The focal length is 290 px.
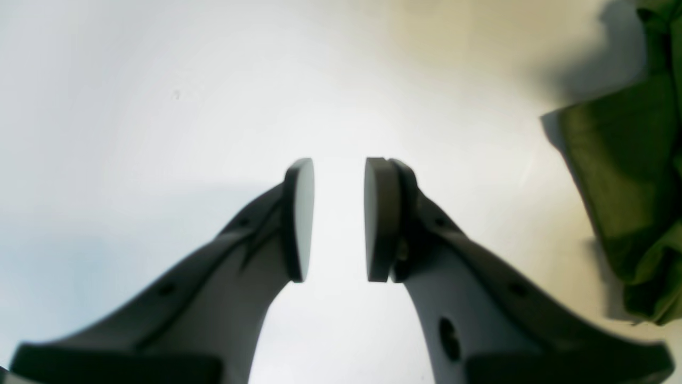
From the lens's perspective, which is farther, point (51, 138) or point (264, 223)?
point (51, 138)

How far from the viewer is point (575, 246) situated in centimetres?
18.1

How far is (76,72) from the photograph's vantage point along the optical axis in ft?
0.58

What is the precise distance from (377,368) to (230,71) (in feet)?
0.67

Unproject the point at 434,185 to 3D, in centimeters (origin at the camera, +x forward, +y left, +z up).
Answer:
(17.9, -5.4, 0.6)

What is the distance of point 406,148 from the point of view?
0.18 meters

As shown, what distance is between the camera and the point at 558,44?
0.18 m

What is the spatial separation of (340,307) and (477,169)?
4.74 inches

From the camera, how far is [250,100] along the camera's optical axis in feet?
0.58

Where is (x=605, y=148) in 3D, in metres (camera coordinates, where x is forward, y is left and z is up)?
(0.180, -0.162, 0.030)

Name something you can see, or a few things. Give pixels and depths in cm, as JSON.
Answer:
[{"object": "T-shirt", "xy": [628, 185], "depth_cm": 17.8}]

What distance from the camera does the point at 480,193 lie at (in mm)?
180

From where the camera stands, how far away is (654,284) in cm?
17.5

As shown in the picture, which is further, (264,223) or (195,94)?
(195,94)

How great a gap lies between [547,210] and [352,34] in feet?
0.54

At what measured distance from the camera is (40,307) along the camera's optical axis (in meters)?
0.18

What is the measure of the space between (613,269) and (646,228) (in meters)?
0.03
